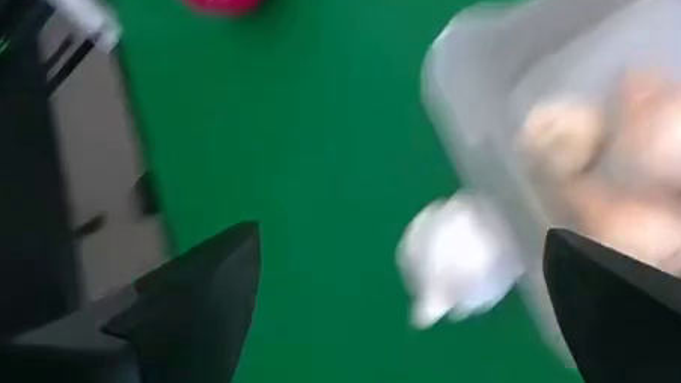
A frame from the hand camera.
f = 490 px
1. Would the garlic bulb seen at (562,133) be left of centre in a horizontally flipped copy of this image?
Yes.
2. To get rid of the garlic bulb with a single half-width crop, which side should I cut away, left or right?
Right.
